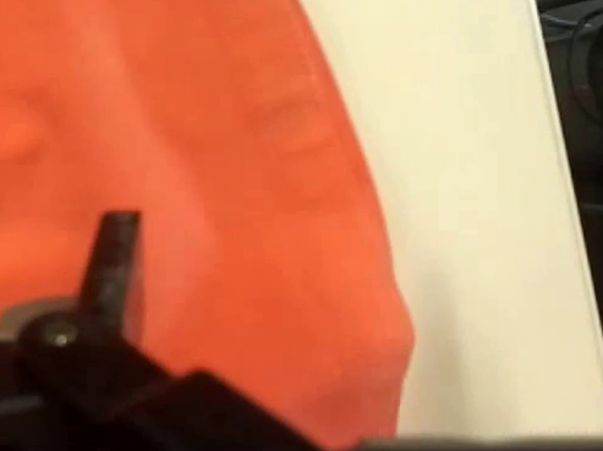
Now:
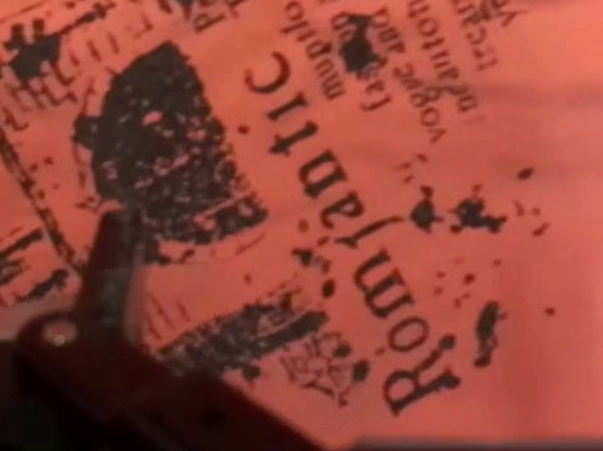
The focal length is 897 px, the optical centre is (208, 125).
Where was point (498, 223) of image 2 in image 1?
out of view
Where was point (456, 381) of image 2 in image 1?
out of view
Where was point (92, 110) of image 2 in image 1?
out of view
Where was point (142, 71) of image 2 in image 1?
out of view
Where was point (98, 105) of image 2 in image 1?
out of view
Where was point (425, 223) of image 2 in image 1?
out of view
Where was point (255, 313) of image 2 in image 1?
out of view
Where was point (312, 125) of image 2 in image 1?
out of view
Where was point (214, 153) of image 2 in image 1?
out of view
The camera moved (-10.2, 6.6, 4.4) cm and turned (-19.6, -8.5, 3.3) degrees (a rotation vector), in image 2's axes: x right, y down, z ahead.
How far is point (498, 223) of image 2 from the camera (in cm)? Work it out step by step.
In image 1: out of view, so can't triangulate
Estimated depth ≈ 22.8 cm
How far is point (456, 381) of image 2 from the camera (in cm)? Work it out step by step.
In image 1: out of view, so can't triangulate
Estimated depth ≈ 24.1 cm
